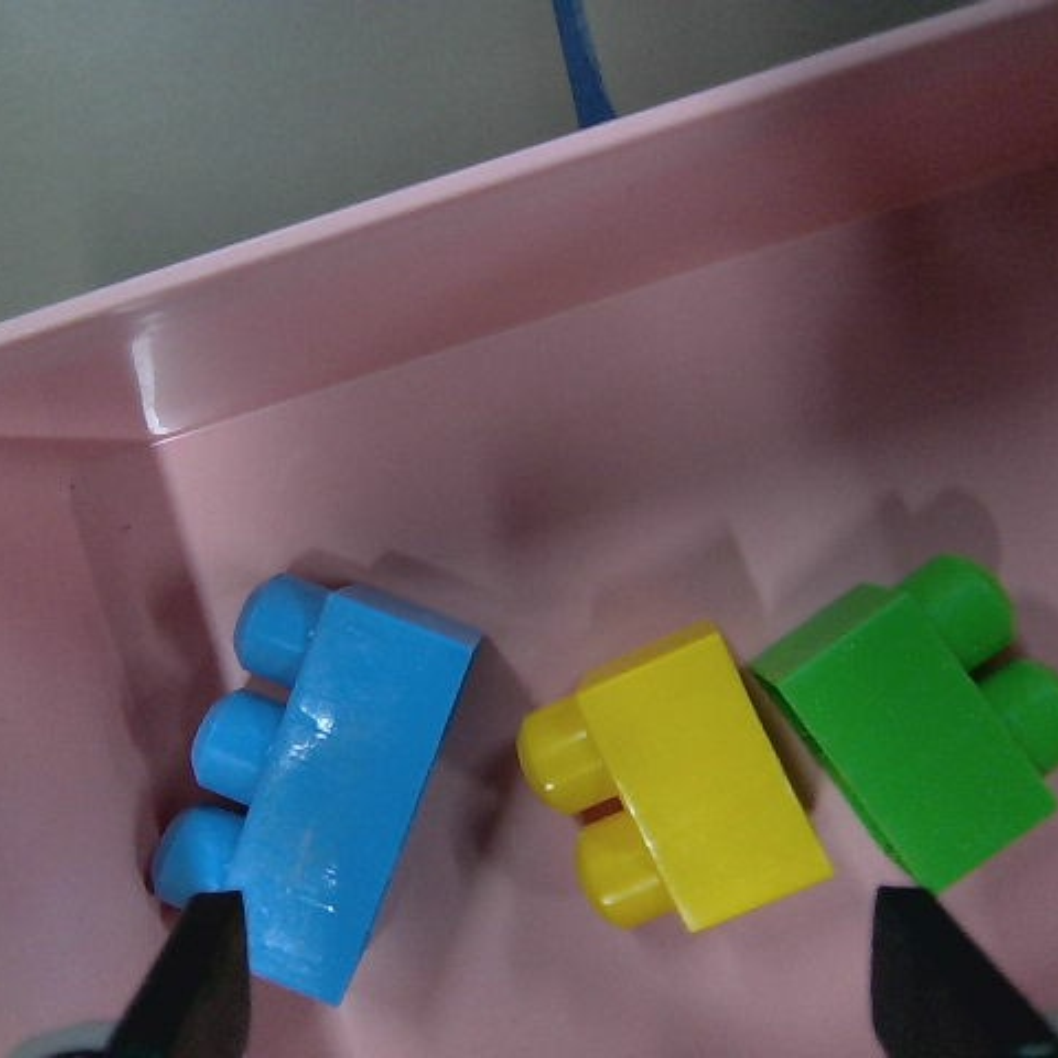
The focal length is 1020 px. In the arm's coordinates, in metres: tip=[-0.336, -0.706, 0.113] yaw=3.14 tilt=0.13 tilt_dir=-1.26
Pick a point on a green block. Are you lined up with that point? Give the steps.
Green block: at (937, 754)
Where the gripper would land: (555, 772)
Gap right in the image ≈ 0.089 m
Gap up in the image ≈ 0.004 m
Image right, in the arm's axes = (cos(yaw), sin(yaw)) = (cos(3.14), sin(3.14)) = (-1.000, 0.002)
Image up, in the arm's axes = (-sin(yaw), cos(yaw)) = (-0.002, -1.000)
Move = gap right × image right + gap up × image up = 0.089 × (-1.000, 0.002) + 0.004 × (-0.002, -1.000) = (-0.089, -0.004) m
Goal = tip + move = (-0.336, -0.706) + (-0.089, -0.004) = (-0.425, -0.710) m
Distance to move = √((-0.089)² + (-0.004)²) = 0.089 m
Lined up (within 0.02 m)? 0.089 ≥ 0.02, so no
